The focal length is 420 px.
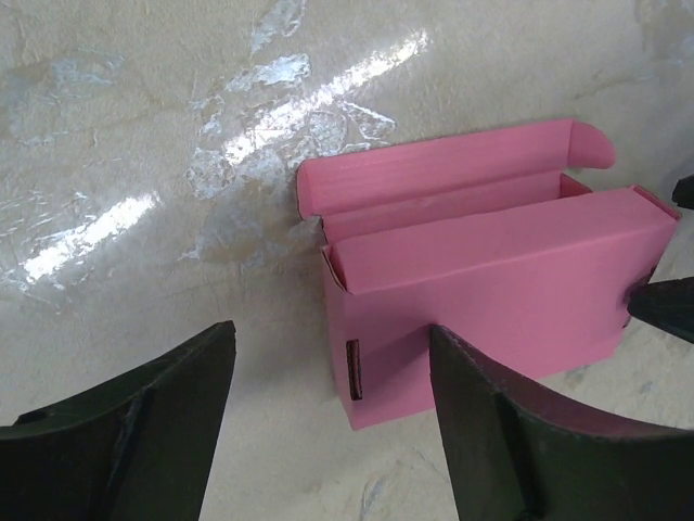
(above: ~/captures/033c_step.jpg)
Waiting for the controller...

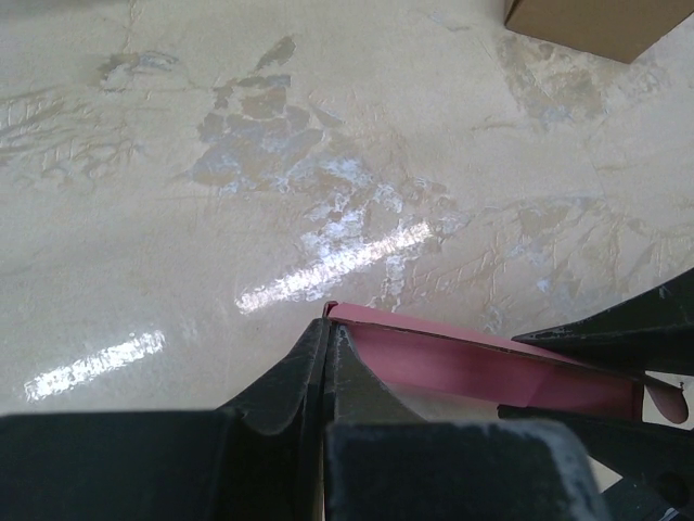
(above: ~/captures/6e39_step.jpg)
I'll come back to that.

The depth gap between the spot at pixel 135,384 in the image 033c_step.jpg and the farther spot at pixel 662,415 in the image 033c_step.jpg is 15.6 cm.
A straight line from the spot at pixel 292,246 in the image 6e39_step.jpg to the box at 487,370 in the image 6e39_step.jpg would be 13.1 cm long.
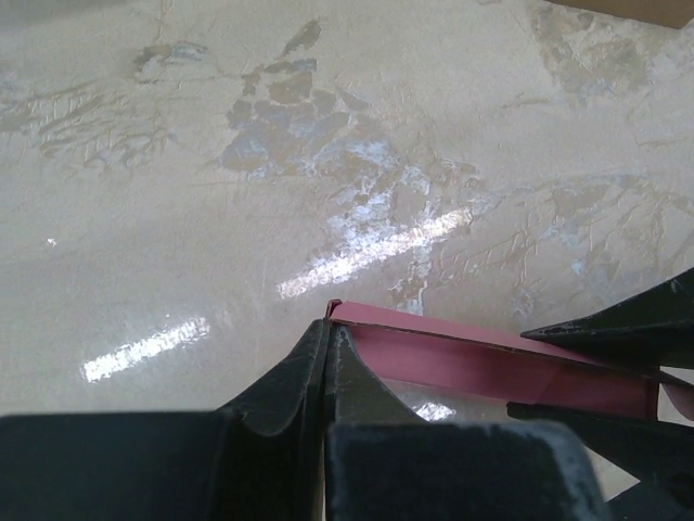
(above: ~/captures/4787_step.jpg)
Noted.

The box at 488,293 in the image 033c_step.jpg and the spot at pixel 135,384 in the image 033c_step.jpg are 11.2 cm apart.
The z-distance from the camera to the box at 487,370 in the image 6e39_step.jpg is 16.0 cm.
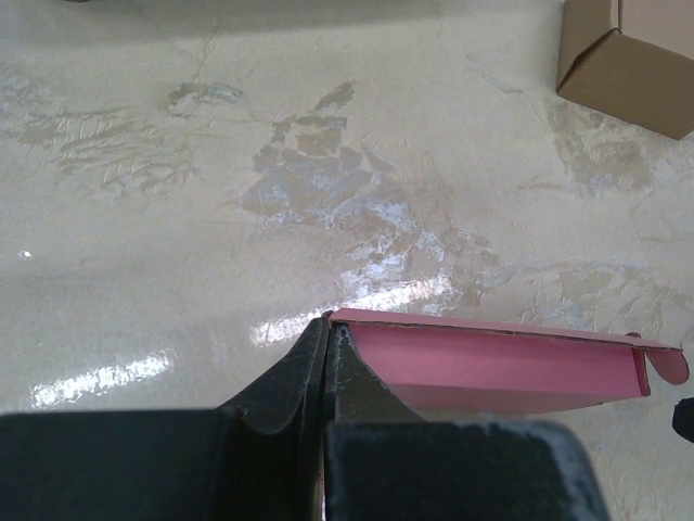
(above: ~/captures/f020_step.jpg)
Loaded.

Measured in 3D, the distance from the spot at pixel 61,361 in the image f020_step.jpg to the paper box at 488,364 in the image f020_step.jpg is 20.1 cm.
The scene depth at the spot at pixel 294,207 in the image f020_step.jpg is 25.3 cm.
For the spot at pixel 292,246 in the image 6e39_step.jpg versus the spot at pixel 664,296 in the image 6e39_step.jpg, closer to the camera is the spot at pixel 664,296 in the image 6e39_step.jpg.
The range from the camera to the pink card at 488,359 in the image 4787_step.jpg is 15.7 cm.
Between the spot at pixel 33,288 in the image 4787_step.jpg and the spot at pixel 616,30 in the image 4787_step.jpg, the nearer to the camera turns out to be the spot at pixel 33,288 in the image 4787_step.jpg.
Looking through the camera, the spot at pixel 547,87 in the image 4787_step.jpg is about 28.2 cm away.
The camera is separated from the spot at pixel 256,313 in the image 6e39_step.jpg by 23.2 cm.
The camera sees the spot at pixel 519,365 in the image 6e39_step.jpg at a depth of 16.1 cm.
